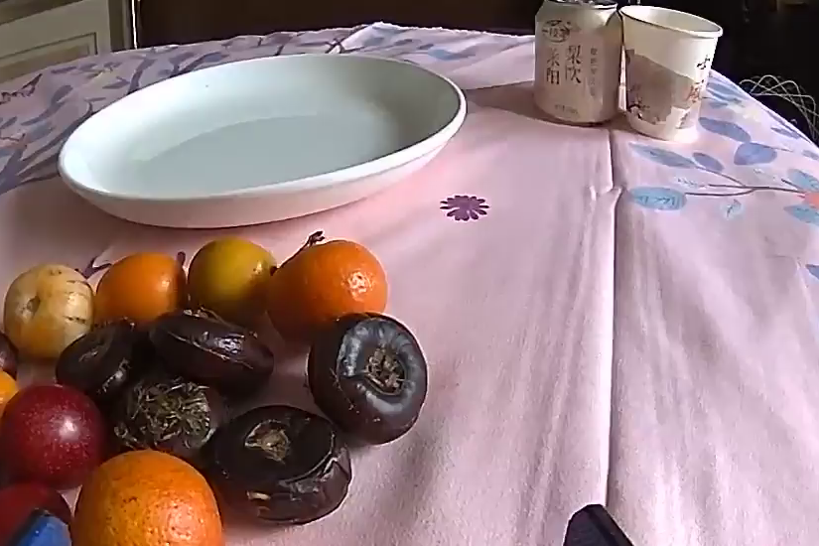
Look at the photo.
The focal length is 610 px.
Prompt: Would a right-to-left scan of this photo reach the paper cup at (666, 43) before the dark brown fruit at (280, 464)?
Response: Yes.

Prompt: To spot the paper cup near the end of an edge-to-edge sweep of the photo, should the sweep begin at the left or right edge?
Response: Left.

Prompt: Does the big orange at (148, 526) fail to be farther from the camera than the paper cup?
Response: Yes.

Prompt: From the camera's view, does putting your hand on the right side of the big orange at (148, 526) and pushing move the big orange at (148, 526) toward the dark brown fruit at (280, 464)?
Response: No.

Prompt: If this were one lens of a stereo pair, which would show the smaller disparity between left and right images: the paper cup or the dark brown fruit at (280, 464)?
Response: The paper cup.

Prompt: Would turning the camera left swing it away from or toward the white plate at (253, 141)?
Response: Toward.

